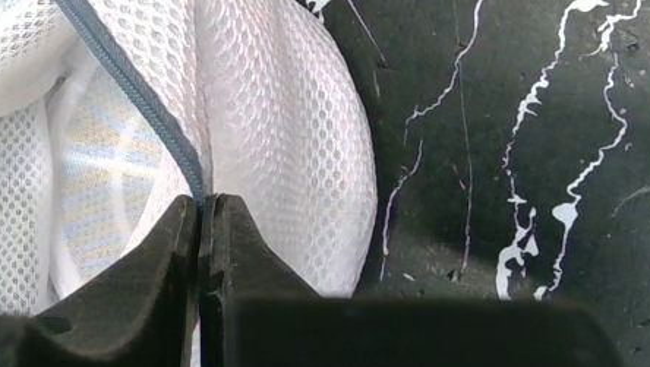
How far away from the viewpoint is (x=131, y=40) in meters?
0.144

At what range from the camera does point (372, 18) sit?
230mm

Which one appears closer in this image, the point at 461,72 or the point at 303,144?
the point at 303,144

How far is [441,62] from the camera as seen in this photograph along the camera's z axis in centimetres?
22.4

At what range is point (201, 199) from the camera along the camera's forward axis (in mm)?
137

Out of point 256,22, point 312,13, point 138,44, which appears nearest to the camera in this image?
point 138,44

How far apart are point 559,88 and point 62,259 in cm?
17.7

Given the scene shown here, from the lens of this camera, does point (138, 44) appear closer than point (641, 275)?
Yes

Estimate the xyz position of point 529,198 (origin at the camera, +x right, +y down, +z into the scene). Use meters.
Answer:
(0.066, 0.004, 0.220)

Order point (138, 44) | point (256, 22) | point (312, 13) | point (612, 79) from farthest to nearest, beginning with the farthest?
point (312, 13) > point (612, 79) > point (256, 22) > point (138, 44)

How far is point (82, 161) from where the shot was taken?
0.698 ft

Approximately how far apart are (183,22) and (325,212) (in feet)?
0.255

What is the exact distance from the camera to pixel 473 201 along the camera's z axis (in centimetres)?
22.7

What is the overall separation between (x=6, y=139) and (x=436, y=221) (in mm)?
151

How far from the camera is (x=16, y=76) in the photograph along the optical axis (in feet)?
0.607

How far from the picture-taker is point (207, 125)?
15.0 cm

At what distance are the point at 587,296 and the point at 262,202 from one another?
0.112m

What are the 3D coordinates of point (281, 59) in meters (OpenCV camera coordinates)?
(-0.013, -0.037, 0.185)

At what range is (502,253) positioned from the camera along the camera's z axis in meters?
0.226

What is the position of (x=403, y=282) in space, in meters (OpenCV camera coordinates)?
(0.027, 0.036, 0.240)

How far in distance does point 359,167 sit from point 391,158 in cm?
2.9

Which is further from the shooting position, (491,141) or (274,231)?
(491,141)

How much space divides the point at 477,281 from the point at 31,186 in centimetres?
15.7
